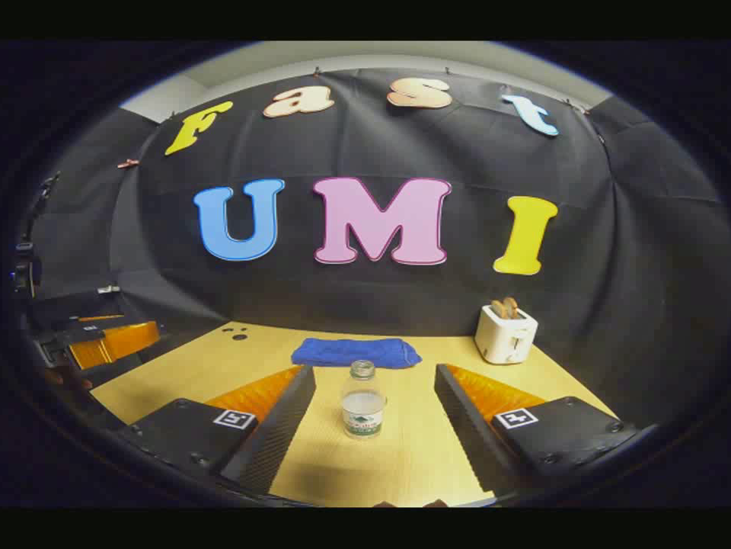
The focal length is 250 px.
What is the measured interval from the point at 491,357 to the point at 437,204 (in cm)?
49.5

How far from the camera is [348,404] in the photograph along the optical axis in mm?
288

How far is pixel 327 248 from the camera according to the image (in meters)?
0.68

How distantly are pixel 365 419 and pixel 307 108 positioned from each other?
88.4 cm

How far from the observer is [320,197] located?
644 millimetres

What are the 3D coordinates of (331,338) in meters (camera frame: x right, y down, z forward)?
(-0.109, 0.228, 0.740)

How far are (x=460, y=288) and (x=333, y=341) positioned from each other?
1.372 ft

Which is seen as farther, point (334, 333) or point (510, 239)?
point (334, 333)

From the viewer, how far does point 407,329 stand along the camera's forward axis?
2.430ft

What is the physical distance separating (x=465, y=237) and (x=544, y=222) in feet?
0.91

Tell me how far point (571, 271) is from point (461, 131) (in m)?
0.63

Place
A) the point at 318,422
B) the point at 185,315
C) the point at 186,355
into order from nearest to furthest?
the point at 318,422 → the point at 186,355 → the point at 185,315

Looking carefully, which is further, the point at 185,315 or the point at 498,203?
the point at 185,315

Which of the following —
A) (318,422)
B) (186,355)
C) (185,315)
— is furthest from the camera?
(185,315)

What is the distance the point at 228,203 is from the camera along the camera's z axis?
667mm

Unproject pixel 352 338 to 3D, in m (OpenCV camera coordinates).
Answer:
(-0.041, 0.229, 0.738)

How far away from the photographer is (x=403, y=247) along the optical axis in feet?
2.17

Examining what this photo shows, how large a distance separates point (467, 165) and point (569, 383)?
28.95 inches

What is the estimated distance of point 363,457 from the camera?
0.952 feet

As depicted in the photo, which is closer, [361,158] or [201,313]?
[361,158]

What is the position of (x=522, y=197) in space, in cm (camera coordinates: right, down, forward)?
(46.2, -26.5, 57.6)

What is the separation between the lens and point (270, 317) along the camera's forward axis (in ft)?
2.55

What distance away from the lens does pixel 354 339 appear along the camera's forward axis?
0.73 m
